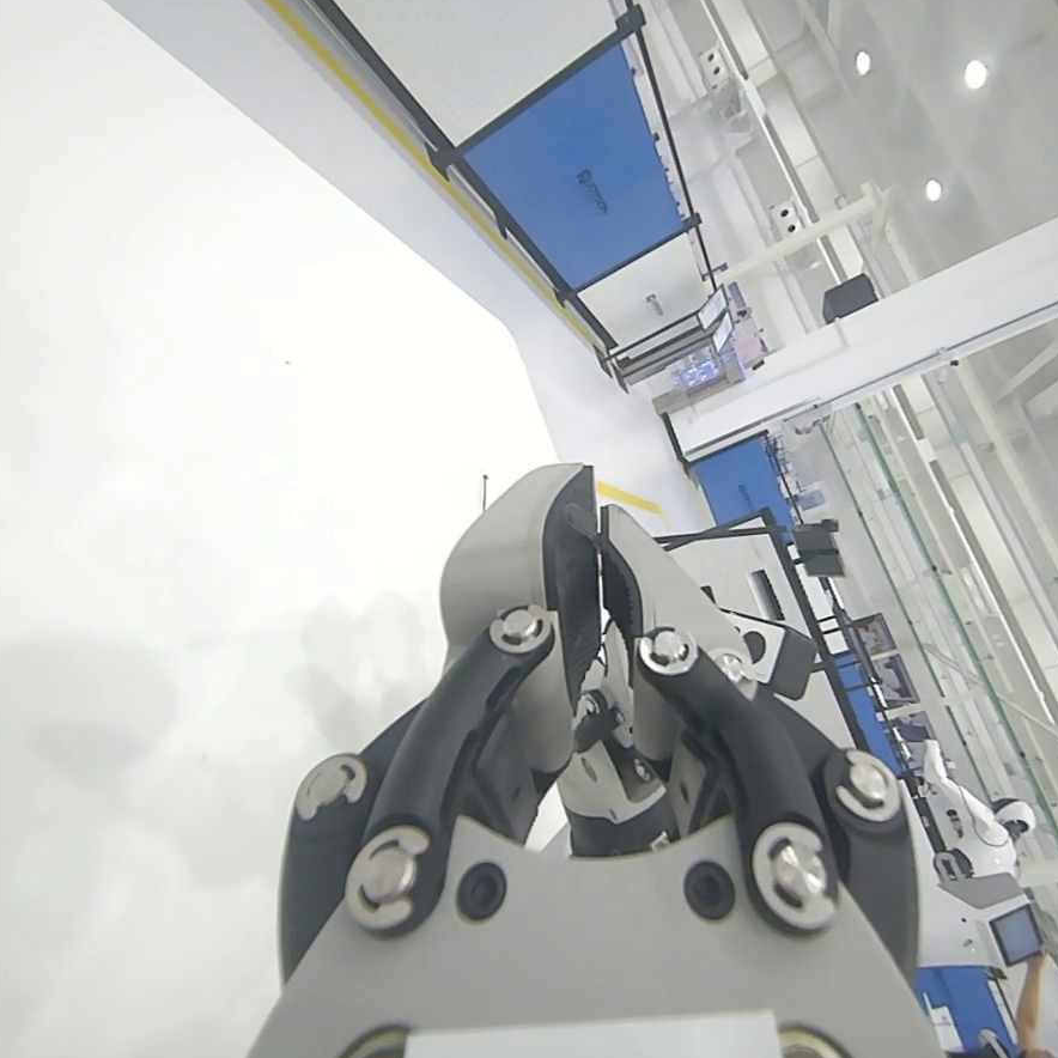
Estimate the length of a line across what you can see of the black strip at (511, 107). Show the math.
True span ≈ 96.3 cm
Opposite edges: (434, 164), (641, 14)
Span in the image = √((641 − 434)² + (164 − 14)²) = 256 px
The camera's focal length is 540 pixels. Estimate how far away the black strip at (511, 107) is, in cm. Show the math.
Distance from the camera = focal length × true span ÷ span in the image = 540 × 96.3 ÷ 256 = 203.1 cm
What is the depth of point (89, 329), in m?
0.245
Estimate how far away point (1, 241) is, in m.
0.221
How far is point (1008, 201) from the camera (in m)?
3.202
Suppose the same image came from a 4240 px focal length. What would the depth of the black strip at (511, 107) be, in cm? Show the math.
Distance from the camera = focal length × true span ÷ span in the image = 4240 × 96.3 ÷ 256 = 1595.0 cm
